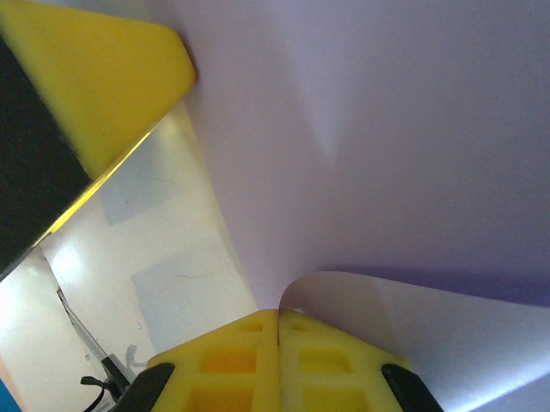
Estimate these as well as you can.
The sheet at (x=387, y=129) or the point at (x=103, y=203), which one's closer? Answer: The sheet at (x=387, y=129).
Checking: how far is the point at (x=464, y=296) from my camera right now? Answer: 0.061 meters.
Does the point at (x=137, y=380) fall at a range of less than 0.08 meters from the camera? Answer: Yes.
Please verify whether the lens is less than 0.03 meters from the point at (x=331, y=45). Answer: No.
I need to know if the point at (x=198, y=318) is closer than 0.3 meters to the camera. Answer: Yes.
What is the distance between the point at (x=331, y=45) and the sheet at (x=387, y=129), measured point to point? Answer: 0.018 meters.
